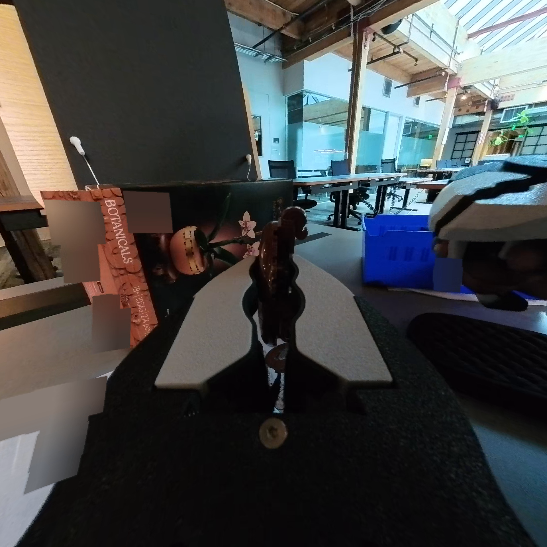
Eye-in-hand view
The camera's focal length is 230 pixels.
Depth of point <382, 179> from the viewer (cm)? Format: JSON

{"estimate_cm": 343.5}

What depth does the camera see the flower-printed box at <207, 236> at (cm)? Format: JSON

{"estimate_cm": 29.7}

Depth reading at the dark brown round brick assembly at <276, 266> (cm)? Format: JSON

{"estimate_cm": 11.7}

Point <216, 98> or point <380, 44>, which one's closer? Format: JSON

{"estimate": "point <216, 98>"}

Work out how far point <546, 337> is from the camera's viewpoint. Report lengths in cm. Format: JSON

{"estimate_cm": 26.2}

